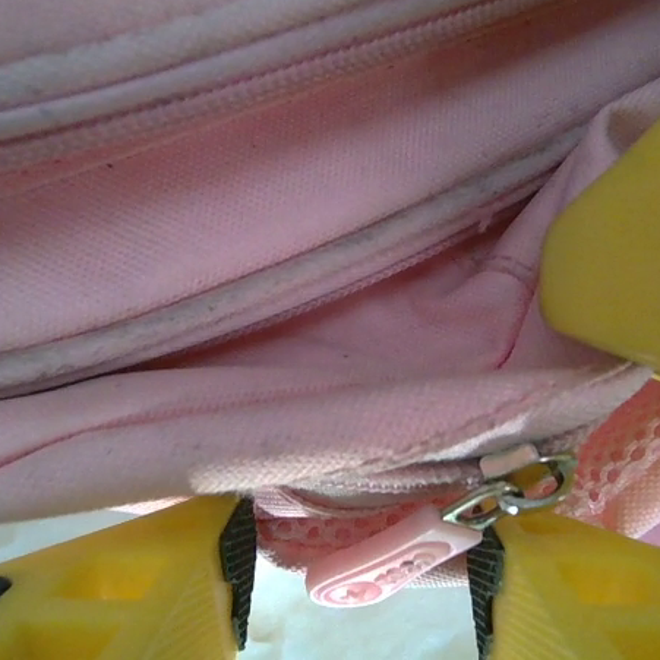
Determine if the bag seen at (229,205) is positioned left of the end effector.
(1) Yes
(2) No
(1) Yes

